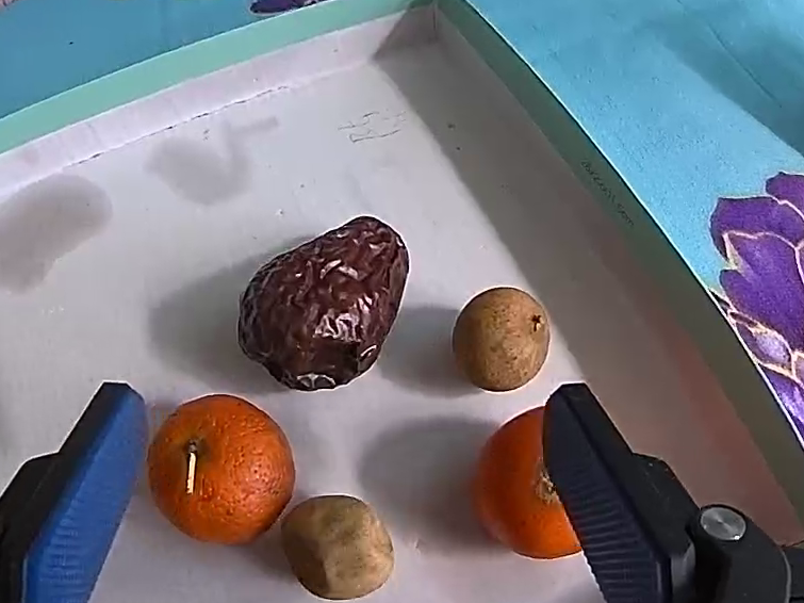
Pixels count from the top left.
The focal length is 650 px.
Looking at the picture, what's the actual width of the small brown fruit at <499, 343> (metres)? 0.025 metres
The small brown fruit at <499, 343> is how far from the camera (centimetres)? 15.3 centimetres
